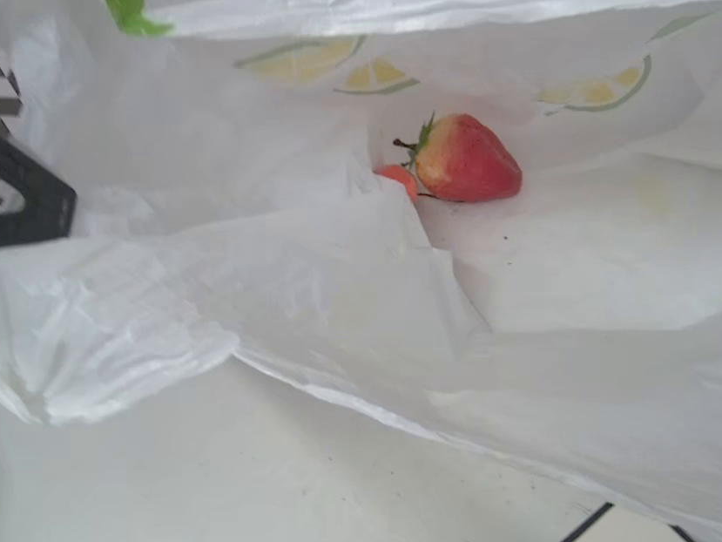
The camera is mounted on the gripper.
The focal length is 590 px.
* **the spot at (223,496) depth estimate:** 0.310 meters.
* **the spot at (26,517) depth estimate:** 0.310 meters.
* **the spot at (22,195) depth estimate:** 0.159 meters.
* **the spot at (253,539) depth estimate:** 0.294 meters.
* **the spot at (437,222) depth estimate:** 0.423 meters.
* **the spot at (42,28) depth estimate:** 0.164 meters.
